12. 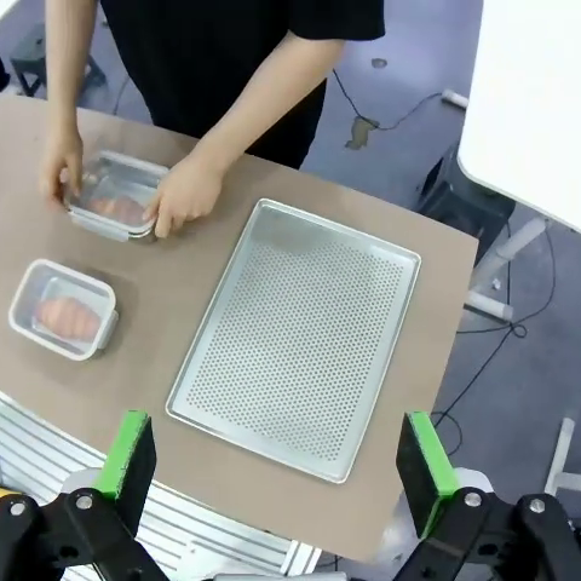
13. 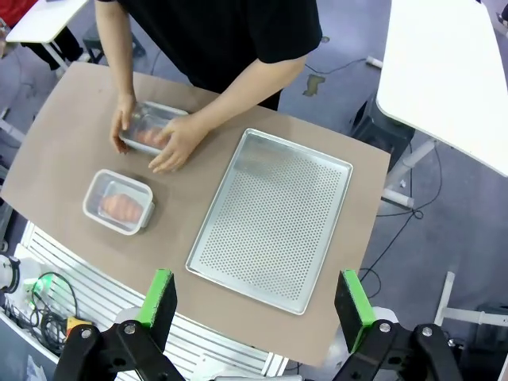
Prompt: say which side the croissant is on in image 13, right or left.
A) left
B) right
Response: A

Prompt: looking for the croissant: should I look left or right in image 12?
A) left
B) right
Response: A

